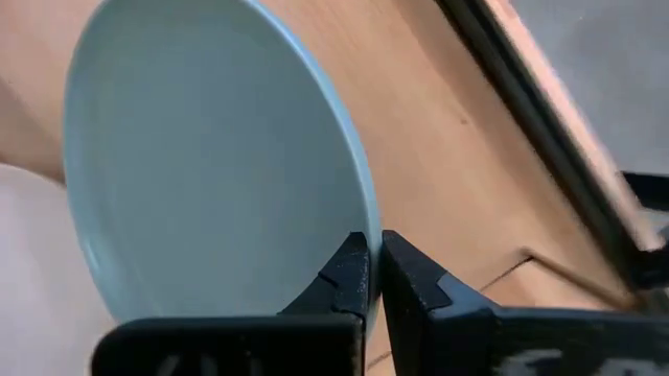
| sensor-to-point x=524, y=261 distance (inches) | 10 |
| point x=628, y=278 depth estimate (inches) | 10 |
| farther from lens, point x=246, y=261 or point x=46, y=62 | point x=46, y=62 |
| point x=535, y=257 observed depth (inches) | 10 |
